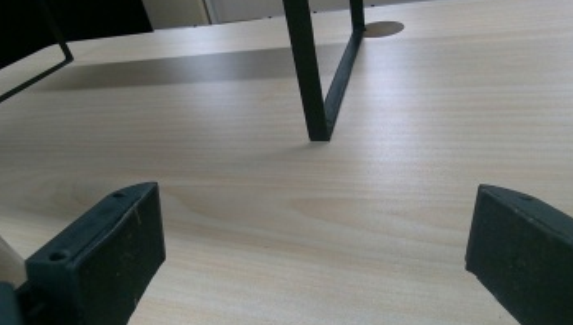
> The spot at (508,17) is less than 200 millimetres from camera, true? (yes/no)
No.
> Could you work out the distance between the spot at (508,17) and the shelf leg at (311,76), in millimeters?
222 millimetres.
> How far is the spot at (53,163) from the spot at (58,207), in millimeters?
53 millimetres.
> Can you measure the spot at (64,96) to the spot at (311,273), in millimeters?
299 millimetres.
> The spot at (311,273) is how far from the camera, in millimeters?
125 millimetres.
